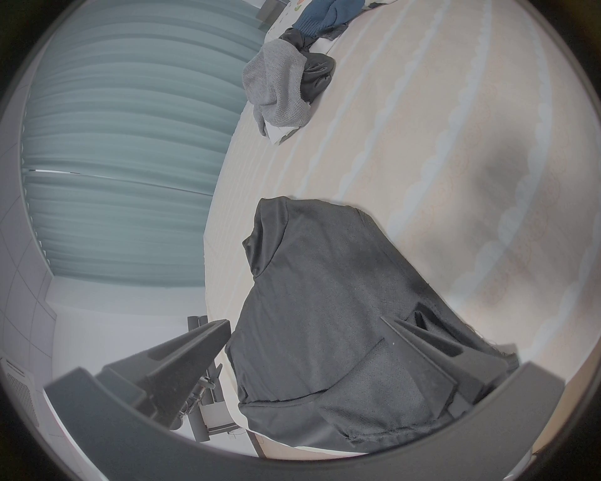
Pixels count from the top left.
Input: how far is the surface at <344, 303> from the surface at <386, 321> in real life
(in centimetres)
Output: Around 8.2 centimetres, point to point.
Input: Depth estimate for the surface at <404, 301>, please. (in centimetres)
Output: The camera is 11.4 centimetres from the surface at <404, 301>.
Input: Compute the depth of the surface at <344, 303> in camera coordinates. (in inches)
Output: 6.3 inches or so.
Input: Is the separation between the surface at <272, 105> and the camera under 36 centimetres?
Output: Yes.
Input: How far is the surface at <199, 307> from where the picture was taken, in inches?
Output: 80.8 inches, roughly.
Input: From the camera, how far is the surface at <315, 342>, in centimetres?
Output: 18.4 centimetres, roughly.
